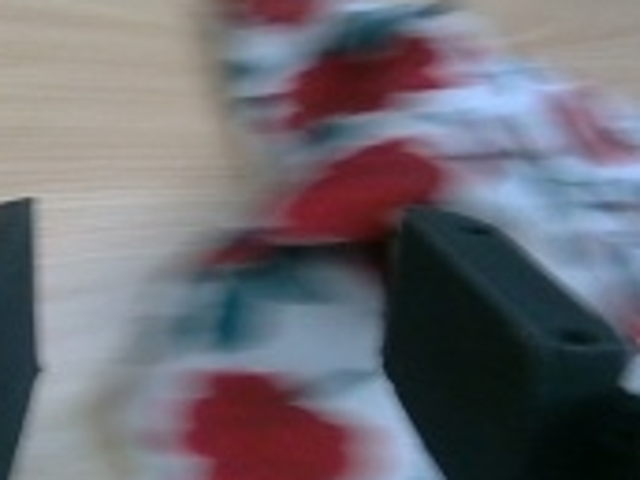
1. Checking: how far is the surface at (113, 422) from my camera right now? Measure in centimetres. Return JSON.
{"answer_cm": 13.7}
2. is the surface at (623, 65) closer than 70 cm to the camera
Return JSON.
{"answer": true}
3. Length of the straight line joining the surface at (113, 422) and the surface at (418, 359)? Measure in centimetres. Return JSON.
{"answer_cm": 6.2}
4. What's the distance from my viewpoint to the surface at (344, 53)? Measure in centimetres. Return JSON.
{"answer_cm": 22.9}
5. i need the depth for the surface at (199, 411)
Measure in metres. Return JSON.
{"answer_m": 0.148}
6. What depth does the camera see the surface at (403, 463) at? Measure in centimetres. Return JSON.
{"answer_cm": 16.7}
